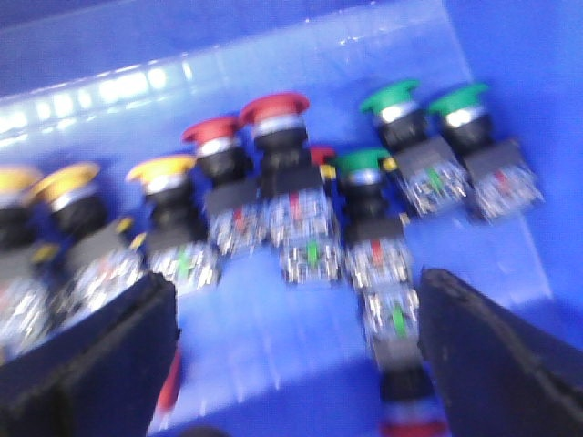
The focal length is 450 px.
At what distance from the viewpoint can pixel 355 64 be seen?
0.948 feet

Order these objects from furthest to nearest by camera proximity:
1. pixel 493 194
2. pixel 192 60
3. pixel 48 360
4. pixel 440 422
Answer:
pixel 192 60 → pixel 493 194 → pixel 440 422 → pixel 48 360

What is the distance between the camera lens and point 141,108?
27.5 cm

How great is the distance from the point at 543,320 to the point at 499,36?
0.17 metres

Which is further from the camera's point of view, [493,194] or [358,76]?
[358,76]

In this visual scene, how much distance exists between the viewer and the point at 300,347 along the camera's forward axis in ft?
0.87

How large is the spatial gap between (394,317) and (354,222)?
2.18 inches

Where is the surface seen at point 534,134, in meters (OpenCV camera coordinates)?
(0.137, -0.037, 0.256)

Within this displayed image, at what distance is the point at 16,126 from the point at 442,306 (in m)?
0.27

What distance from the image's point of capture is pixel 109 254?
233mm

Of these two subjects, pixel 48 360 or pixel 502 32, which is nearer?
pixel 48 360

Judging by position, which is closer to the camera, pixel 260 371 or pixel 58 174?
pixel 58 174

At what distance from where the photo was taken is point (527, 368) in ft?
0.23

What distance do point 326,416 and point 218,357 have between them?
7.3cm

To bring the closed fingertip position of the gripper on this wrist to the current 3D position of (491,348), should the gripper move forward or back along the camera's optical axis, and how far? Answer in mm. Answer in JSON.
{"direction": "back", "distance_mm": 35}

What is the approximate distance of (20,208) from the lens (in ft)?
0.71

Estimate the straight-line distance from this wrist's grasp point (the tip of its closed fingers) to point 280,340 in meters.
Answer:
0.16

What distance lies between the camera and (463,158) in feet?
0.85

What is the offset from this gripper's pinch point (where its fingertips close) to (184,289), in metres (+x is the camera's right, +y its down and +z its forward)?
(-0.057, 0.015, 0.124)

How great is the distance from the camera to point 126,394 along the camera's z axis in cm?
8.9

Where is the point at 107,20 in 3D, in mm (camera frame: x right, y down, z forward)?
(-114, -111, 280)

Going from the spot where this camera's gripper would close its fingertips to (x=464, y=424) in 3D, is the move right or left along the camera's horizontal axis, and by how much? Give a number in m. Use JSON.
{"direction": "right", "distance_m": 0.036}

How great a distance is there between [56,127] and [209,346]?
0.16 meters

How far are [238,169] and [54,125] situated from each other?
116mm

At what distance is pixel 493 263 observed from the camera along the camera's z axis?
0.28m

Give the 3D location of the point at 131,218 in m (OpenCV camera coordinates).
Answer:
(-0.095, 0.011, 0.266)

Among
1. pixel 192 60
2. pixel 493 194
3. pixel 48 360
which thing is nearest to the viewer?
pixel 48 360
